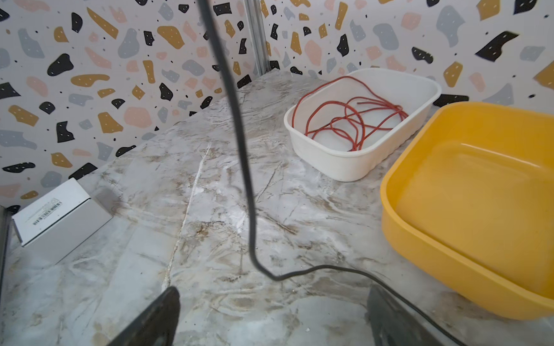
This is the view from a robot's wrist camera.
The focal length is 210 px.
Query: is the point at (325, 258) more distant from the lens than the point at (248, 157)
Result: No
Query: The point at (491, 50) — depth? Measure in cm.
Result: 34.6
Query: the camera and the point at (220, 212) less than 45 cm apart?
Result: Yes
